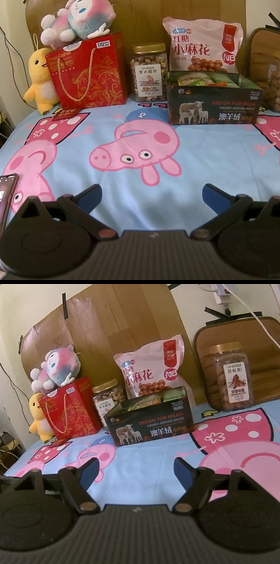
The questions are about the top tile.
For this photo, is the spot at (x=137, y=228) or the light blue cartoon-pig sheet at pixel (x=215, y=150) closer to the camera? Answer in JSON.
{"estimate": "spot at (x=137, y=228)"}

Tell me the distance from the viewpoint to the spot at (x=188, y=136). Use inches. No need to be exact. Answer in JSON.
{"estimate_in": 11}

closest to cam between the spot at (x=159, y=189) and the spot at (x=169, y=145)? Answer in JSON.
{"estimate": "spot at (x=159, y=189)"}

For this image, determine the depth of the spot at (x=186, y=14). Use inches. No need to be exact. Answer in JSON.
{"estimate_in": 14}

